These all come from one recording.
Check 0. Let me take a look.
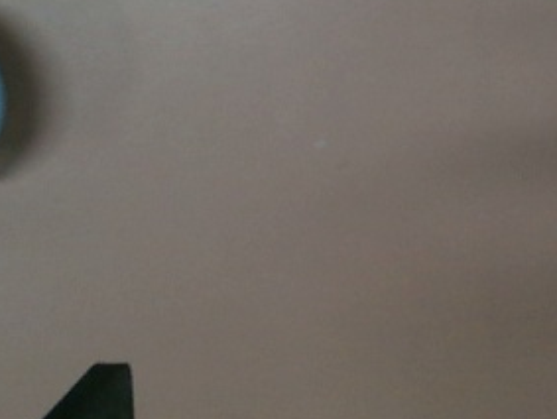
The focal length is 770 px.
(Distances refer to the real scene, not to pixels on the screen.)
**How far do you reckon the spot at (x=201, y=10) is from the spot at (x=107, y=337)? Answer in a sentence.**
Taking depth into account, the spot at (x=201, y=10) and the spot at (x=107, y=337) are 0.263 metres apart.

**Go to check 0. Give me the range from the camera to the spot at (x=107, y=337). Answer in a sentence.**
The spot at (x=107, y=337) lies at roughly 0.630 metres from the camera.

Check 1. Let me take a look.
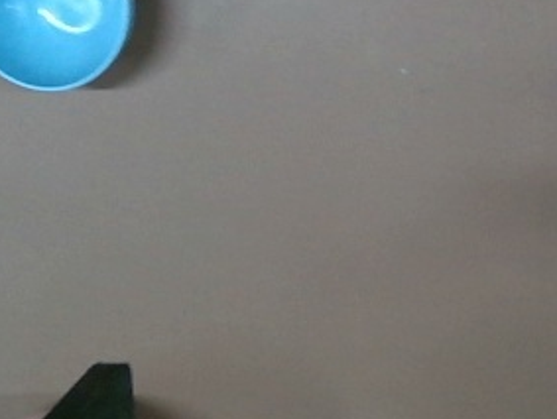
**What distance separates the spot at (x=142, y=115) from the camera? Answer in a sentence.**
The picture puts the spot at (x=142, y=115) at a depth of 0.674 metres.

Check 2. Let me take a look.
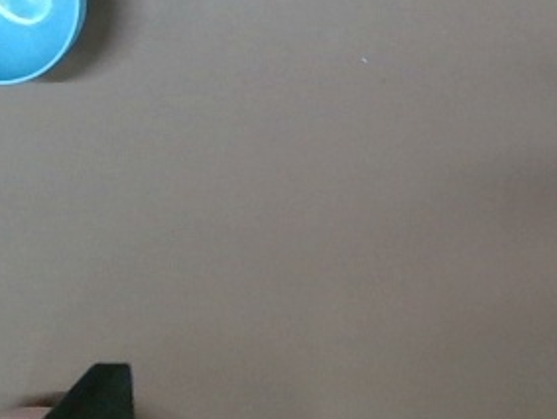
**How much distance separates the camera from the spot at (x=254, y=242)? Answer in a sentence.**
The range from the camera to the spot at (x=254, y=242) is 0.674 metres.

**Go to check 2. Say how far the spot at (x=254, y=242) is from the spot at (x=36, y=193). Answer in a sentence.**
The real-world distance between the spot at (x=254, y=242) and the spot at (x=36, y=193) is approximately 0.192 metres.

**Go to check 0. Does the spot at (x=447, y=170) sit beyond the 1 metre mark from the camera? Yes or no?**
no

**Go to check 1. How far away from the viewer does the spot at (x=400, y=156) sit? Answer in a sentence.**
The spot at (x=400, y=156) is at a depth of 0.636 metres.

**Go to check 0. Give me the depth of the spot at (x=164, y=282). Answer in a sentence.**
The z-distance from the camera to the spot at (x=164, y=282) is 0.609 metres.

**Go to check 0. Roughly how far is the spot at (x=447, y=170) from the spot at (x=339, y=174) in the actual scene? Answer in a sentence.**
The distance from the spot at (x=447, y=170) to the spot at (x=339, y=174) is 0.080 metres.

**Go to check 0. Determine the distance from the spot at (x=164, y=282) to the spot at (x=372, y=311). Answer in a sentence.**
The estimated distance from the spot at (x=372, y=311) to the spot at (x=164, y=282) is 0.160 metres.

